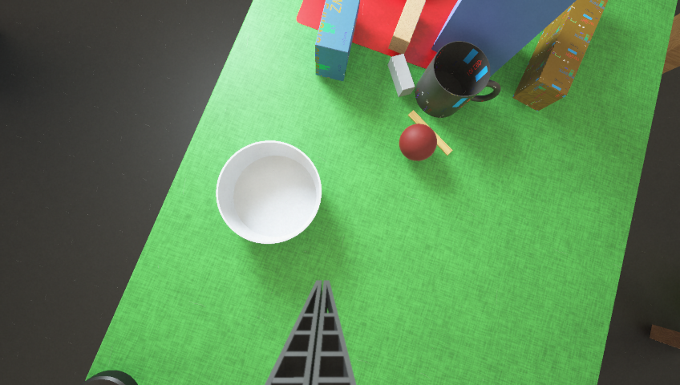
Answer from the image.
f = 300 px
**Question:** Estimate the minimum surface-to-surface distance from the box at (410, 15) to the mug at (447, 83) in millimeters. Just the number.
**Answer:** 49

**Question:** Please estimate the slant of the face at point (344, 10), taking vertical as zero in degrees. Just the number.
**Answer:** 90

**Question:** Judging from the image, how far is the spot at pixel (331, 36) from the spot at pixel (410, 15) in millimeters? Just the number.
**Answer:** 159

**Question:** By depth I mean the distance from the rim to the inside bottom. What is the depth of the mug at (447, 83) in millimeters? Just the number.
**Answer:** 80

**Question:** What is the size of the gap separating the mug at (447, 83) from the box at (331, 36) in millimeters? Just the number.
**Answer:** 123

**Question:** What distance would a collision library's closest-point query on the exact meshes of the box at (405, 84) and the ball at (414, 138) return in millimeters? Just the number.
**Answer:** 61

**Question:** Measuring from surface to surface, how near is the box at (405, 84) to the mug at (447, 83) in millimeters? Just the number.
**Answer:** 7

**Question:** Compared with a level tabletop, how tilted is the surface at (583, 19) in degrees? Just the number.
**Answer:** 0

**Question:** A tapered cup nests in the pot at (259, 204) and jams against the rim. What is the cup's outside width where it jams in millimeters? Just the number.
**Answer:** 139

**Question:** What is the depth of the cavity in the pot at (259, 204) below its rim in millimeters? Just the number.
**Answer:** 55

